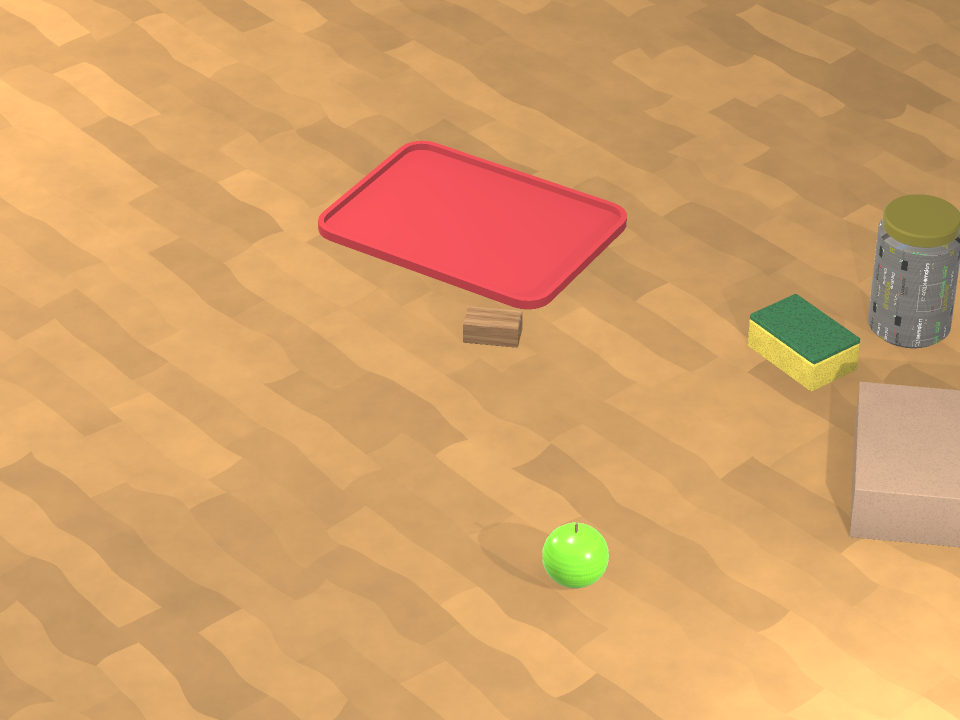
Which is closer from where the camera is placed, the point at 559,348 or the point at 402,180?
the point at 559,348

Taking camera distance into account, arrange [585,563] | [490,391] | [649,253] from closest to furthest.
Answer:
[585,563] → [490,391] → [649,253]

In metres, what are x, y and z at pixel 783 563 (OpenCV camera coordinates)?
(0.283, 0.190, 2.564)

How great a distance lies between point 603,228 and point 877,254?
1.113 ft

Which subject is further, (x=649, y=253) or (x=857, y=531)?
(x=649, y=253)

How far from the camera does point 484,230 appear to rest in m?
3.000

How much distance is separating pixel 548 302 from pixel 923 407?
0.441 m

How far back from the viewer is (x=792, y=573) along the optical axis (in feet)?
8.376

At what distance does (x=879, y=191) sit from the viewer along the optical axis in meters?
3.074

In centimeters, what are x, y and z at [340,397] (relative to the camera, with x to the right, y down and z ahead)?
(-14.0, 3.8, 276.4)

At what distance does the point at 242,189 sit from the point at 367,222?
0.158m

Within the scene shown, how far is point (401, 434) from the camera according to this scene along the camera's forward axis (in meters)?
2.716

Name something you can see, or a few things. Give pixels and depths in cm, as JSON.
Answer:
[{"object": "tray", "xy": [473, 224], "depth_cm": 301.0}, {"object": "jar", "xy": [915, 271], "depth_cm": 277.3}]

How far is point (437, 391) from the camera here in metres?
2.773

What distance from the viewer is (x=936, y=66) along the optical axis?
10.807 ft

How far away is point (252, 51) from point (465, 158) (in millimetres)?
359

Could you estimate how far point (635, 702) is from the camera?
241.4 cm

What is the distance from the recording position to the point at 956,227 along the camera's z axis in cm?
276.5
